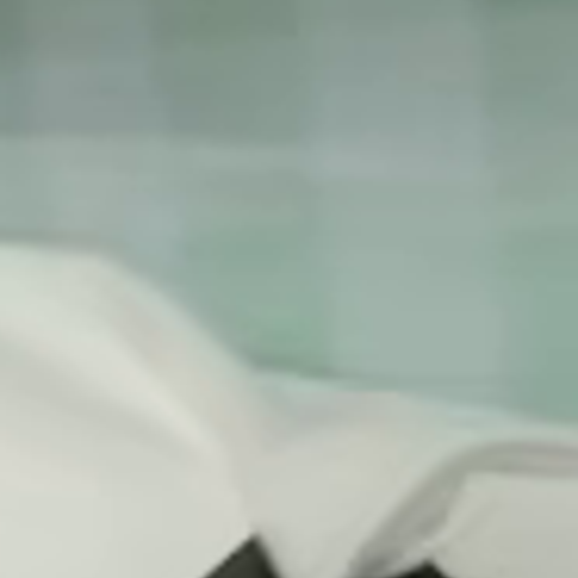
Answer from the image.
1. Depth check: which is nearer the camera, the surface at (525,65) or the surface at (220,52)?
The surface at (525,65)
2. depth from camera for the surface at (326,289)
11.2 in
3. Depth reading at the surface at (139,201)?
12.5 in
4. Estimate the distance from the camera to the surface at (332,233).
11.0 in
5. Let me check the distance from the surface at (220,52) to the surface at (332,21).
1.2 in
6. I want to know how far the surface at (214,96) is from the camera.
11.5 in
